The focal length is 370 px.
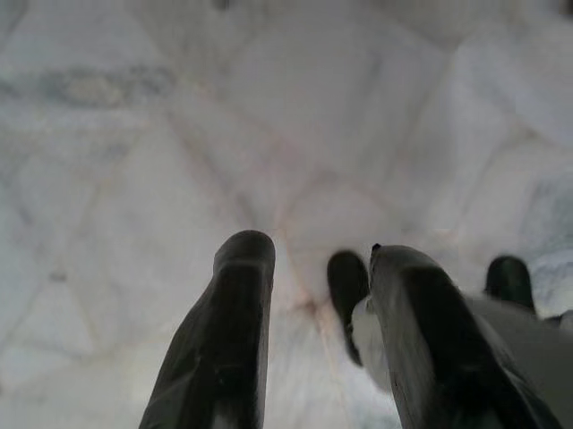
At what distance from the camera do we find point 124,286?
2.194ft

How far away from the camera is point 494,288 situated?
2.051ft

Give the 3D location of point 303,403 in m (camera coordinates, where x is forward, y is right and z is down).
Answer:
(0.640, 0.024, 0.331)

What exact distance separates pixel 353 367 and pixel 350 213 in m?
0.272

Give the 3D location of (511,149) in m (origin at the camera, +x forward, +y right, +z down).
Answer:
(0.642, 0.395, -0.118)

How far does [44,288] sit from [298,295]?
47.6cm

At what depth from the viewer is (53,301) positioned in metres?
0.676

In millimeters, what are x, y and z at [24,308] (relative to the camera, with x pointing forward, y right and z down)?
(678, -496, 174)

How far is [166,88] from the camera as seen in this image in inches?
26.44

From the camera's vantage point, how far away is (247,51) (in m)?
0.666

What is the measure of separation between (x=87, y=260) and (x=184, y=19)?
48.6 cm

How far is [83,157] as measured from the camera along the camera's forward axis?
2.224ft

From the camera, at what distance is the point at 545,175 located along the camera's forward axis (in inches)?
25.15

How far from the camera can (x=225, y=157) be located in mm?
662

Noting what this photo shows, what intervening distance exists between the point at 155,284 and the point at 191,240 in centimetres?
10.5

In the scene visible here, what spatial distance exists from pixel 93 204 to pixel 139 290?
0.183 metres

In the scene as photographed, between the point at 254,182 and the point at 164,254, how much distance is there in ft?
0.692

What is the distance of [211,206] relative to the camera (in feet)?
2.169
